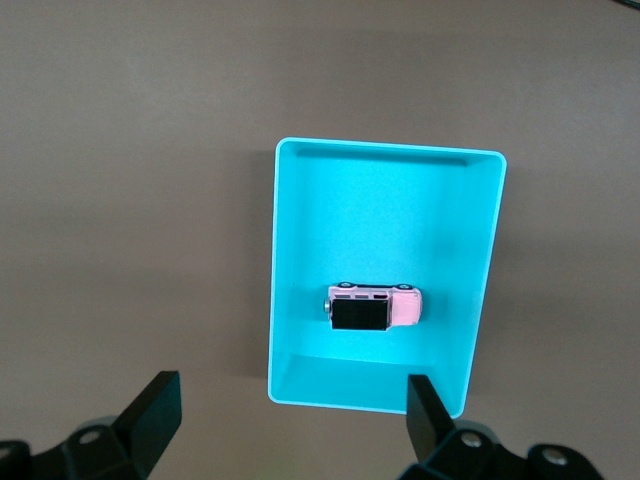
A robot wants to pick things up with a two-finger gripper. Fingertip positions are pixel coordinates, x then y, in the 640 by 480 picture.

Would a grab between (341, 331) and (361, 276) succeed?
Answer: Yes

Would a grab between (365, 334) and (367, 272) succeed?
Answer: Yes

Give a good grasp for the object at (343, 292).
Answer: [[372, 331], [374, 278]]

